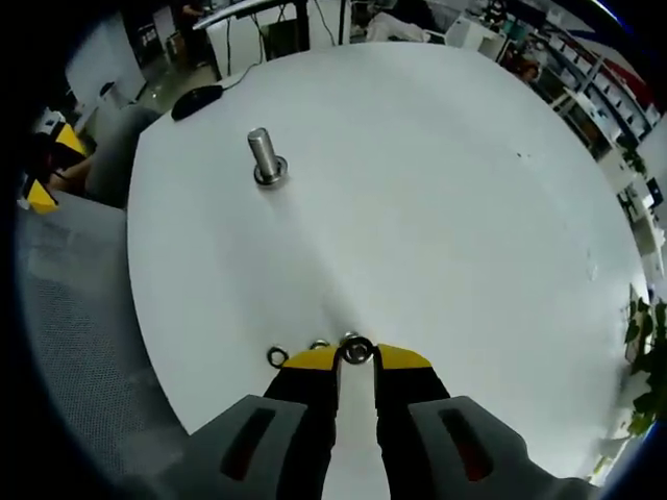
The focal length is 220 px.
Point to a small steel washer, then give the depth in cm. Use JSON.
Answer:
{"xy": [355, 349], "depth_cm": 11.7}

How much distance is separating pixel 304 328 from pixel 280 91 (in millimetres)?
356

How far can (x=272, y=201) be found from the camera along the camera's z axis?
0.686 feet

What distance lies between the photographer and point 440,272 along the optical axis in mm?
190

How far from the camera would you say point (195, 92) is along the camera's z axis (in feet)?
0.86

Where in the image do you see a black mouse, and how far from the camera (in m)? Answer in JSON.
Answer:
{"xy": [196, 99], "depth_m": 0.265}

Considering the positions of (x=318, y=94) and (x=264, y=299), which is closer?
(x=264, y=299)

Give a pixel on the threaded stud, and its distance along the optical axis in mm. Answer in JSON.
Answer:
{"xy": [266, 156], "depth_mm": 179}

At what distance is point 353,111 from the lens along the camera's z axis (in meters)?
0.26

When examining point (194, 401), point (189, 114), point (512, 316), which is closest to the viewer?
point (194, 401)

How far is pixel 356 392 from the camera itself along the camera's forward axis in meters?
0.15

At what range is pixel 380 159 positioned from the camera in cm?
23.2

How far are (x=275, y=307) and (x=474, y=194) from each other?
0.803ft

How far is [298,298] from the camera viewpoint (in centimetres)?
17.8

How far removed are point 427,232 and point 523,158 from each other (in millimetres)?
269

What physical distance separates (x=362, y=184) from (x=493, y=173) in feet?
0.62

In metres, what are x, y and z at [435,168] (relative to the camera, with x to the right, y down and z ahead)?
(0.104, -0.096, 0.233)

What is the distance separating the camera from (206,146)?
24.0 cm

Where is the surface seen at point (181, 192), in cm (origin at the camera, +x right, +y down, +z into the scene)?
(-20.7, -7.2, 21.3)

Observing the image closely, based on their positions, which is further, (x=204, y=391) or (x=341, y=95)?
(x=341, y=95)
